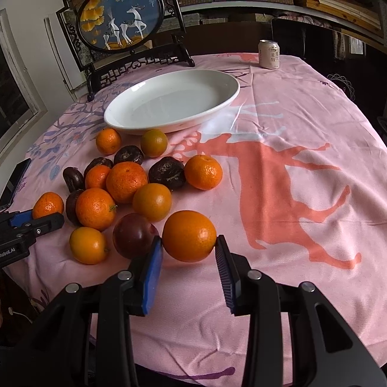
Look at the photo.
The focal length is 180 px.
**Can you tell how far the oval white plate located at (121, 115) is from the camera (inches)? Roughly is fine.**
13 inches

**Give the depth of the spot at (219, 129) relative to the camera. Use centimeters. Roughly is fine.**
25 centimeters

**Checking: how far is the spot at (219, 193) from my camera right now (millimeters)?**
187 millimeters

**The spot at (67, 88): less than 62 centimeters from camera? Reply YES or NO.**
NO

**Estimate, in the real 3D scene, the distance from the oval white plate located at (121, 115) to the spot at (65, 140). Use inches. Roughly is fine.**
7 inches

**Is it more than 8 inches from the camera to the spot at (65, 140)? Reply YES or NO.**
YES

